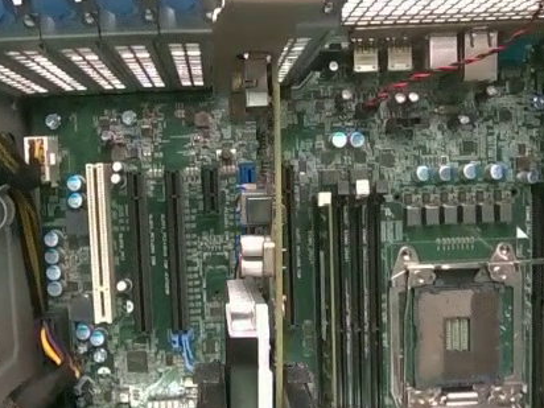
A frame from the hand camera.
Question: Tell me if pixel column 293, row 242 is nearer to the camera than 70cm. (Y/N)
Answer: Y

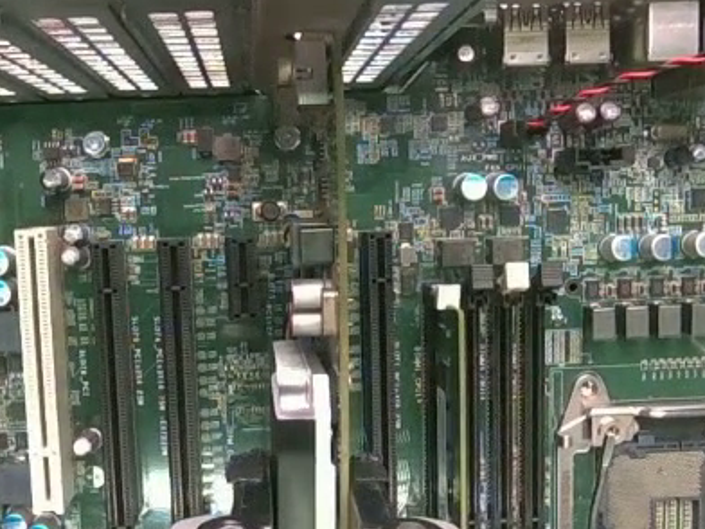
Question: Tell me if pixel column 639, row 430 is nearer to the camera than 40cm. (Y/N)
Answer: Y

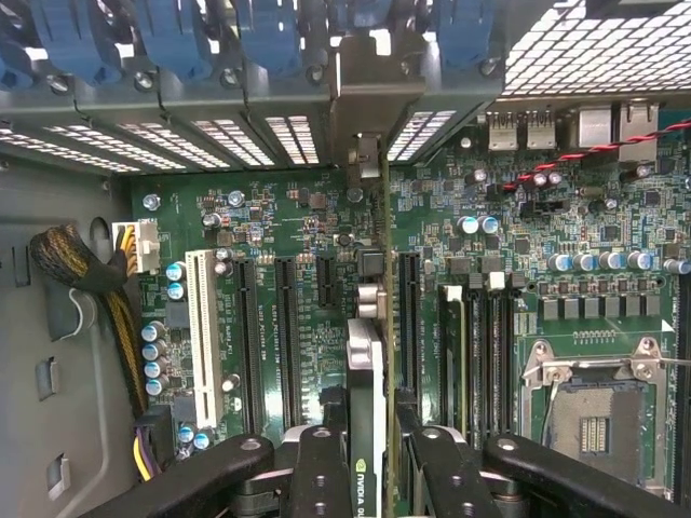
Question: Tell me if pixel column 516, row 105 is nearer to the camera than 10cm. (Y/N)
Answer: N

